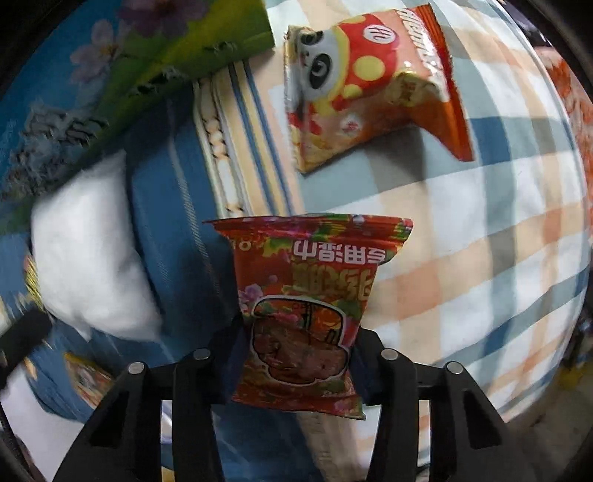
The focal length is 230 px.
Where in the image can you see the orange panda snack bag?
(366, 81)

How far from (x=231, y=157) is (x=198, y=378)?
0.106 m

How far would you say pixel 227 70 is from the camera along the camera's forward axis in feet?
0.331

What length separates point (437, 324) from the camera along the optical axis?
120mm

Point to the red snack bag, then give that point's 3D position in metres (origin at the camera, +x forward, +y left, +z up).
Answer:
(302,315), at (0.088, -0.002, -0.026)

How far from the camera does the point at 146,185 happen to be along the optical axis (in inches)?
4.76

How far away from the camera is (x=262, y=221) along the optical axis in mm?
82

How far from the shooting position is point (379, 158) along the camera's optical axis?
10.4 centimetres

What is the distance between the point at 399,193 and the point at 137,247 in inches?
6.66

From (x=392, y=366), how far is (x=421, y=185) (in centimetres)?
9.0

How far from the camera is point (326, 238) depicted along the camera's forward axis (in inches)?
3.13

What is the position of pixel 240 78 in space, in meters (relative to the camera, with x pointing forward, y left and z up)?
(0.102, 0.034, 0.101)

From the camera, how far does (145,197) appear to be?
4.83 inches

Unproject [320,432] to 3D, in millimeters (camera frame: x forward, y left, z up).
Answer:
(148, -20, -155)

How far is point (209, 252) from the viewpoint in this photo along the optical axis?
12.5 centimetres

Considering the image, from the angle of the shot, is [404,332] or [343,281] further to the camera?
[404,332]

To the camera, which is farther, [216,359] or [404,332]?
[404,332]

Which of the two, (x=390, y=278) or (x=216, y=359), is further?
(x=390, y=278)

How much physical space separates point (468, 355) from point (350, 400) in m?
0.108

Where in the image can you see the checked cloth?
(500, 237)
